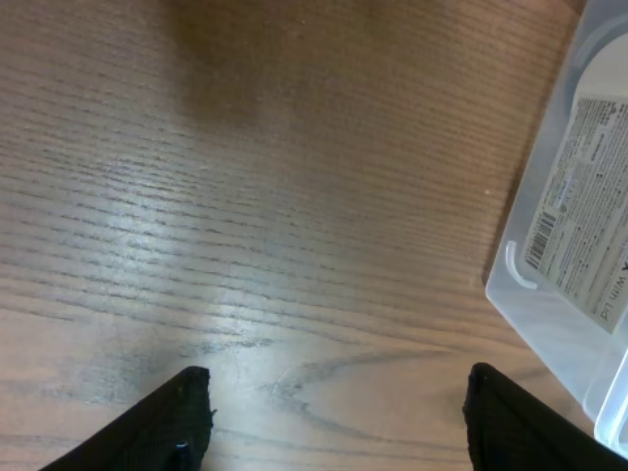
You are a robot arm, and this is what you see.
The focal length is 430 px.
Check whether the container located at (618, 272) lies right of the TCP. Answer yes or no.
Yes.

What is the depth value of the container located at (618, 272)?
0.144 m.

